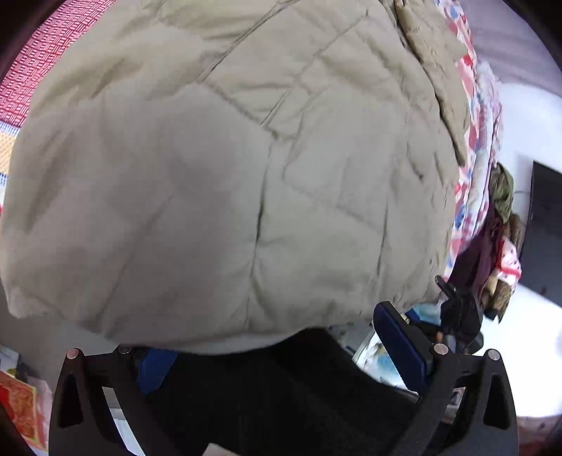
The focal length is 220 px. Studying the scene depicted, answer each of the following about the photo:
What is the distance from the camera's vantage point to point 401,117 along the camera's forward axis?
14.9 cm

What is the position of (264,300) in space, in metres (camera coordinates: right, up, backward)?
(-0.009, -0.030, -0.105)

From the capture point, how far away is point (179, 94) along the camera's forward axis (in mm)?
66

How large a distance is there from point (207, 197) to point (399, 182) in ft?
0.506

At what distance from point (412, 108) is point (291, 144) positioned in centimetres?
15.9

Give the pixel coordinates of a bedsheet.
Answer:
(468, 185)

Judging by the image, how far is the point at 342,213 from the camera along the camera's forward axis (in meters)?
0.127

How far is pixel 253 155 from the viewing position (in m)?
0.092

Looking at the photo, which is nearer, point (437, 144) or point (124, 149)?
point (124, 149)

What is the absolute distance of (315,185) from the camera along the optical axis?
113mm

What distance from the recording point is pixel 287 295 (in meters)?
0.112

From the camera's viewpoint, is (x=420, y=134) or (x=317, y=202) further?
(x=420, y=134)

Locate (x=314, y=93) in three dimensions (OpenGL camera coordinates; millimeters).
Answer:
(18, 85, -105)

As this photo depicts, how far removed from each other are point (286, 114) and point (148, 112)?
0.068 metres

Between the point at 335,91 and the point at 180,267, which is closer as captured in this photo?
the point at 180,267

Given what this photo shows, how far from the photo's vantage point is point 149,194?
0.218ft

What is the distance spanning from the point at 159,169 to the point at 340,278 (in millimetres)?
118

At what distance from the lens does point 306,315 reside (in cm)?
12.5
